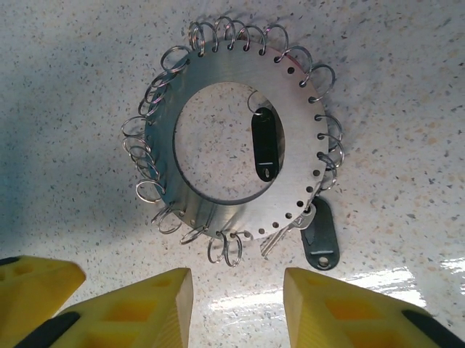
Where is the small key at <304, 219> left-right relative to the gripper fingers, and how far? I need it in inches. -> About 1.7 inches to the right.
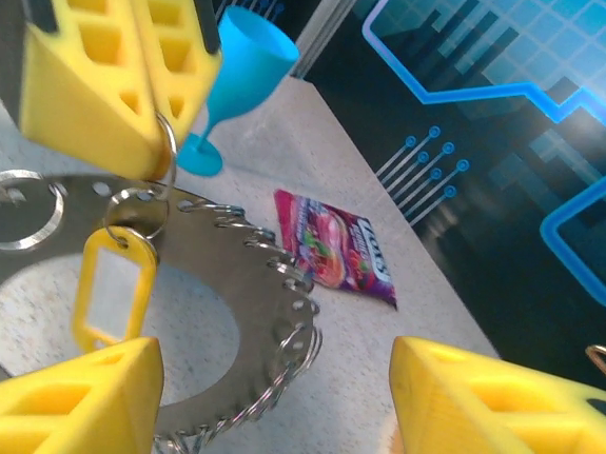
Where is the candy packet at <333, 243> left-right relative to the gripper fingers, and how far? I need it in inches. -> About 2.8 inches to the right.
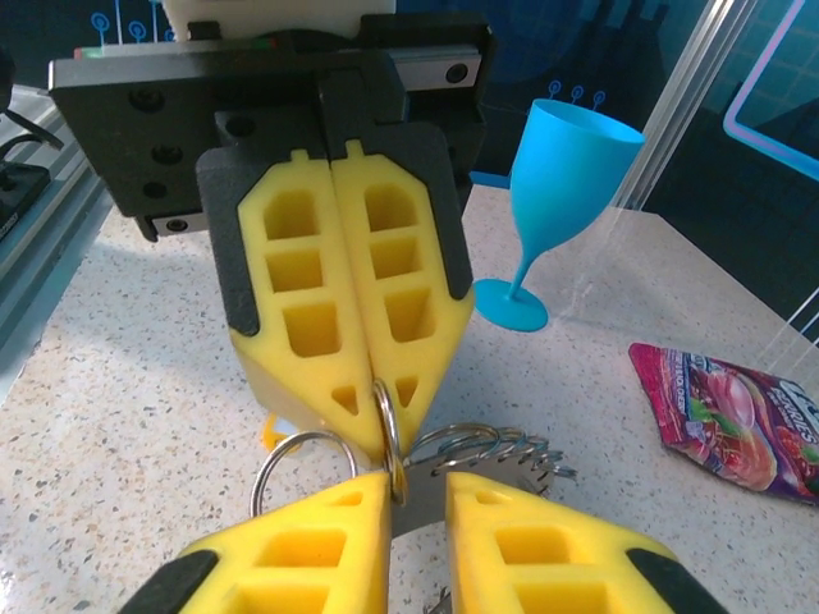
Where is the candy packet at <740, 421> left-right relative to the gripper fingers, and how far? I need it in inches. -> About 9.0 inches to the right.
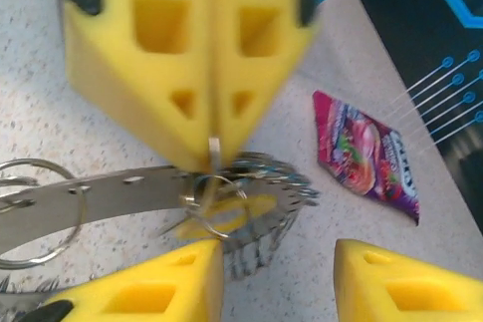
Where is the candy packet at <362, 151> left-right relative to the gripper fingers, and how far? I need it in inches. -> About 3.9 inches to the right.
